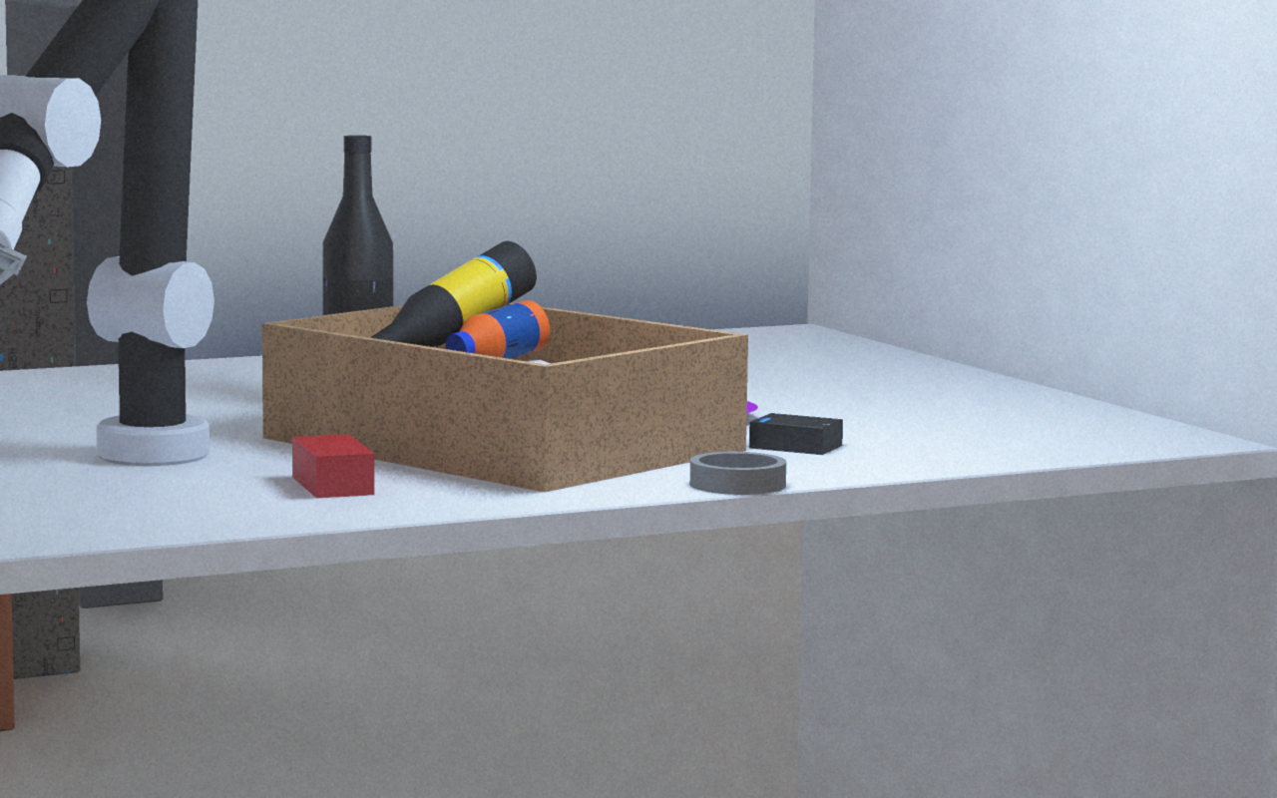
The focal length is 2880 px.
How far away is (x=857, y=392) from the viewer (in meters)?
3.31

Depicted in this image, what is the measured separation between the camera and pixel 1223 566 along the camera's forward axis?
3.08m

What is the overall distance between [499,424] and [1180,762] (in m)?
0.93

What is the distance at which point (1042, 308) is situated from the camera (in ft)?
11.04

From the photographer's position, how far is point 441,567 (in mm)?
5589

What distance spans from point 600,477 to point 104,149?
100.65 inches

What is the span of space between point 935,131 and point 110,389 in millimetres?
1057

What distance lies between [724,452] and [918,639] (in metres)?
0.94

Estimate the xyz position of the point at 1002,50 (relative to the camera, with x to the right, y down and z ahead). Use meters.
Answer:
(0.431, -0.413, 3.406)

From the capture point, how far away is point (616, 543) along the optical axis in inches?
229.18

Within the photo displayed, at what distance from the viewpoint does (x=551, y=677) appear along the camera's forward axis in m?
4.79

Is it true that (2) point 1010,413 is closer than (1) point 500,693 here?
Yes

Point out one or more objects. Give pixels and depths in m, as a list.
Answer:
- block (333, 466): 2.675 m
- box (796, 433): 2.927 m

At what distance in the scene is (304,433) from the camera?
2.93 m

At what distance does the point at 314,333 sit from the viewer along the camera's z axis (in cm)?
290.3

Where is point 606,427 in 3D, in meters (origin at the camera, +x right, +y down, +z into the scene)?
(-0.031, 0.027, 2.769)

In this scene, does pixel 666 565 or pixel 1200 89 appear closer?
pixel 1200 89

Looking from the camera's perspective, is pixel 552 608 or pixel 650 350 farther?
pixel 552 608
